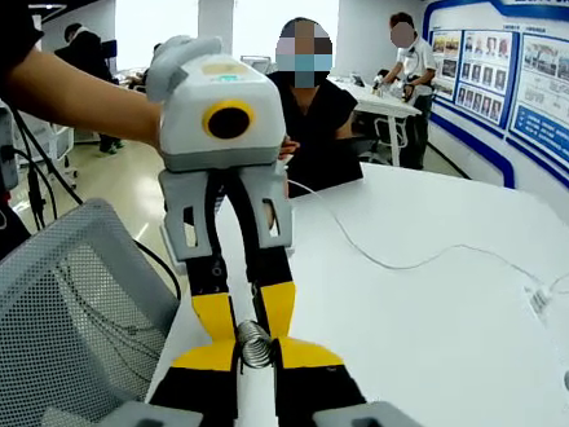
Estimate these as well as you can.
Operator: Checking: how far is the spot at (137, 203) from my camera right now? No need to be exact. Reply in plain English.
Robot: Somewhere near 188 cm.
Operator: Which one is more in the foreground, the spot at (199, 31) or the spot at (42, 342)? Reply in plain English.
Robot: Going with the spot at (42, 342).
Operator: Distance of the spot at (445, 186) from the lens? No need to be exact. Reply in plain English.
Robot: Depth: 68 cm.
